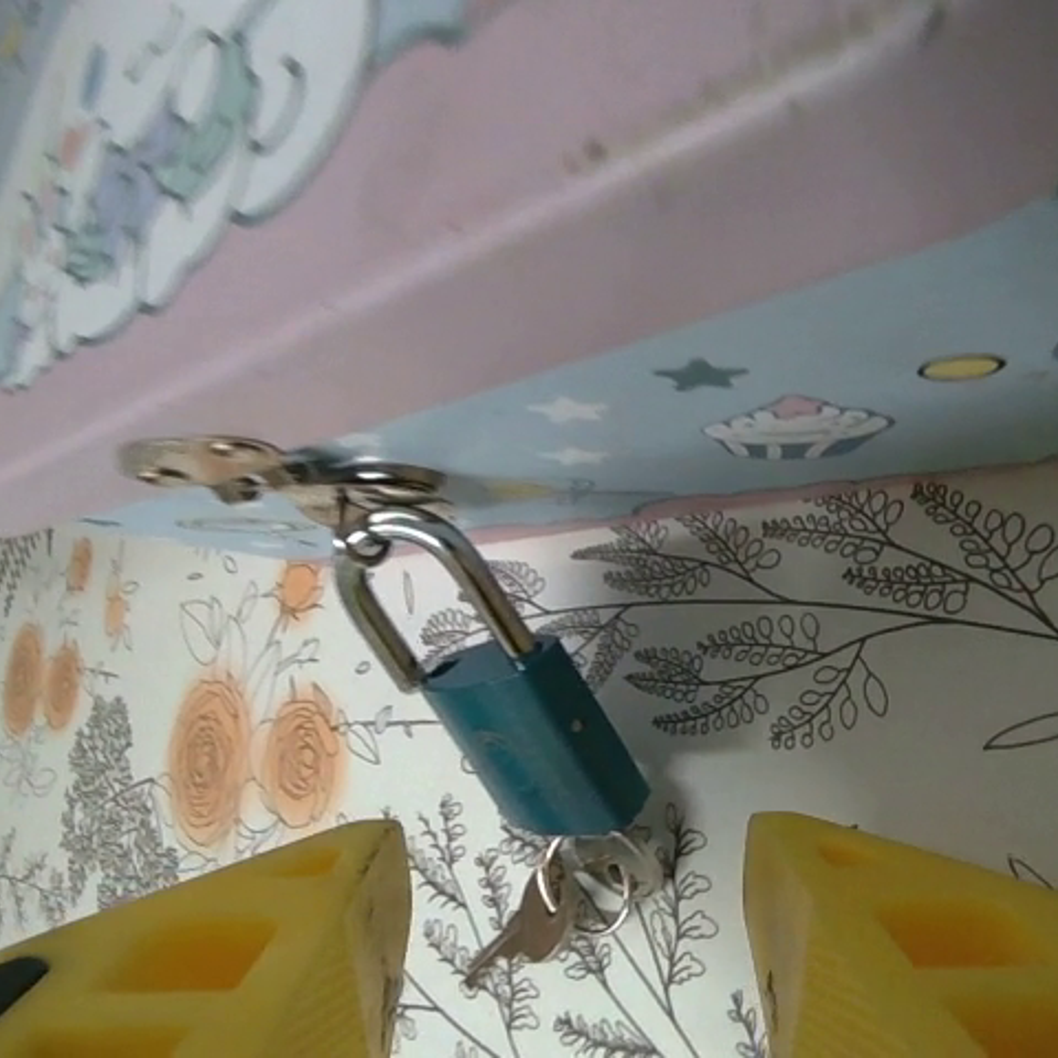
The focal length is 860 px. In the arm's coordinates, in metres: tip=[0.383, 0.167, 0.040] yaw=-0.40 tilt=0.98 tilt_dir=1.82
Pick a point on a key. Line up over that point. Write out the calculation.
Key: pixel (565, 909)
Where the gripper would land: (713, 840)
Gap right in the image ~ -0.025 m
Gap up in the image ~ -0.010 m
Image right, in the arm's axes = (cos(yaw), sin(yaw)) = (cos(-0.40), sin(-0.40)) = (0.921, -0.389)
Image up, in the arm's axes = (-sin(yaw), cos(yaw)) = (0.389, 0.921)
Move = gap right * image right + gap up * image up = -0.025 * (0.921, -0.389) + (-0.010) * (0.389, 0.921) = (-0.027, 0.001) m
New position = tip + move = (0.383, 0.167) + (-0.027, 0.001) = (0.356, 0.168) m
Length of the move = sqrt((-0.027)**2 + 0.001**2) = 0.027 m
Lined up to begin with (within 0.02 m)? 0.027 >= 0.02, so no
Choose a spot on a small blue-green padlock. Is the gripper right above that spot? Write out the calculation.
Small blue-green padlock: pixel (527, 730)
Where the gripper would land: (713, 840)
Gap right in the image ~ -0.008 m
Gap up in the image ~ 0.014 m
Image right, in the arm's axes = (cos(yaw), sin(yaw)) = (cos(-0.40), sin(-0.40)) = (0.921, -0.389)
Image up, in the arm's axes = (-sin(yaw), cos(yaw)) = (0.389, 0.921)
Move = gap right * image right + gap up * image up = -0.008 * (0.921, -0.389) + 0.014 * (0.389, 0.921) = (-0.002, 0.016) m
New position = tip + move = (0.383, 0.167) + (-0.002, 0.016) = (0.381, 0.183) m
Length of the move = sqrt((-0.002)**2 + 0.016**2) = 0.016 m
Lined up (within 0.02 m)? 0.016 < 0.02, so yes
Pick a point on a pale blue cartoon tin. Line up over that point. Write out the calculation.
Pale blue cartoon tin: pixel (583, 199)
Where the gripper would land: (713, 840)
Gap right in the image ~ 0.042 m (measured in the arm's xy plane; from this camera angle, the point appears left of the landing spot)
Gap up in the image ~ 0.036 m
Image right, in the arm's axes = (cos(yaw), sin(yaw)) = (cos(-0.40), sin(-0.40)) = (0.921, -0.389)
Image up, in the arm's axes = (-sin(yaw), cos(yaw)) = (0.389, 0.921)
Move = gap right * image right + gap up * image up = 0.042 * (0.921, -0.389) + 0.036 * (0.389, 0.921) = (0.053, 0.017) m
New position = tip + move = (0.383, 0.167) + (0.053, 0.017) = (0.436, 0.184) m
Length of the move = sqrt(0.053**2 + 0.017**2) = 0.056 m
Lined up to begin with (within 0.02 m)? 0.056 >= 0.02, so no
